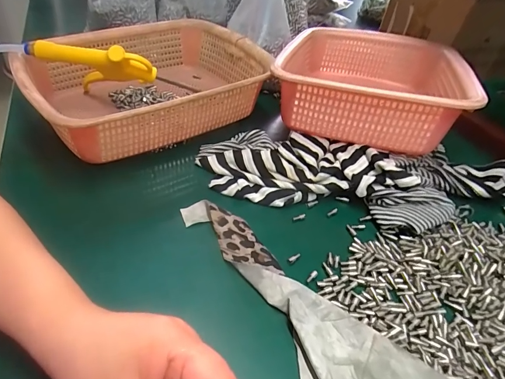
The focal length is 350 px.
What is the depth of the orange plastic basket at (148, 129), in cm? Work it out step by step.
Edge pixels: (38, 112), (270, 54)
Real span ~ 31.2 cm
Span in pixels = sqrt((270 - 38)**2 + (112 - 54)**2) = 239 px
Distance from the camera = focal length * real span / span in pixels = 350 * 31.2 / 239 = 45.7 cm
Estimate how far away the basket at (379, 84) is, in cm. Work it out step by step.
Edge pixels: (274, 61), (486, 105)
Real span ~ 28.9 cm
Span in pixels = sqrt((486 - 274)**2 + (105 - 61)**2) = 217 px
Distance from the camera = focal length * real span / span in pixels = 350 * 28.9 / 217 = 46.6 cm
